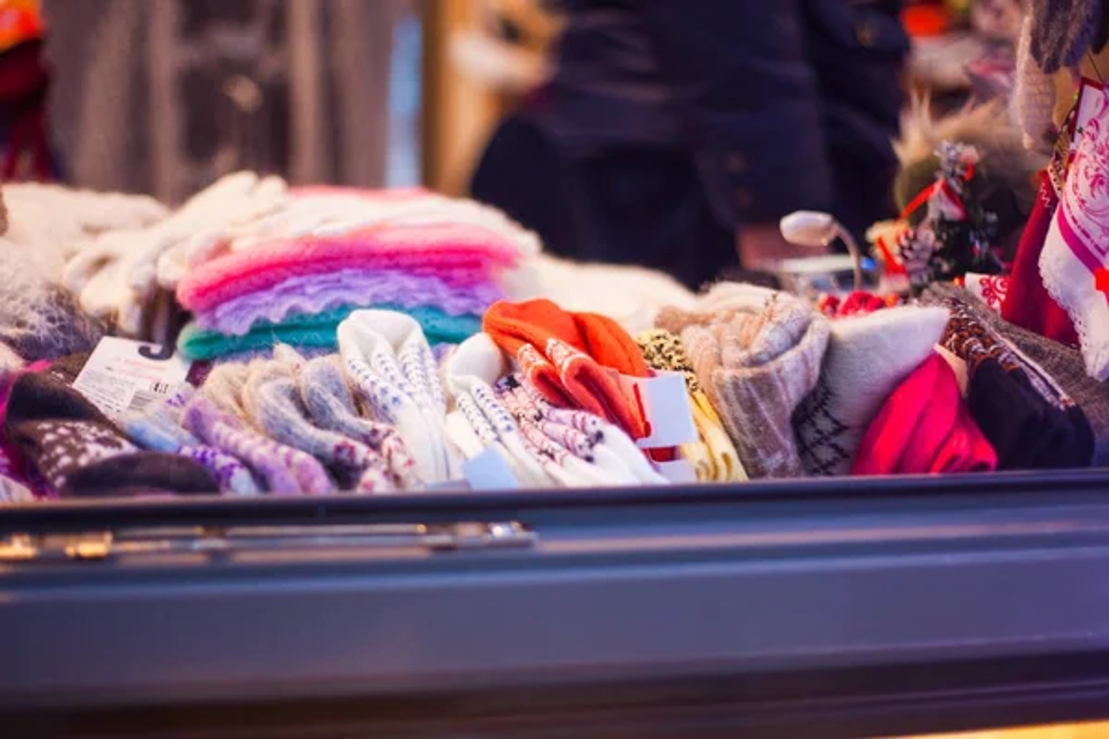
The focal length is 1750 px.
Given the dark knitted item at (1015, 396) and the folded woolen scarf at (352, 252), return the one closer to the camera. the dark knitted item
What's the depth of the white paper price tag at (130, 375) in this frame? 1.223 meters
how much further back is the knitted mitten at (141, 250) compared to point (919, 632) 0.352 meters
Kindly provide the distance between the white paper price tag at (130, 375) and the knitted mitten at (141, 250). 0.156 meters
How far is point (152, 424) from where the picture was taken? 1.087 meters
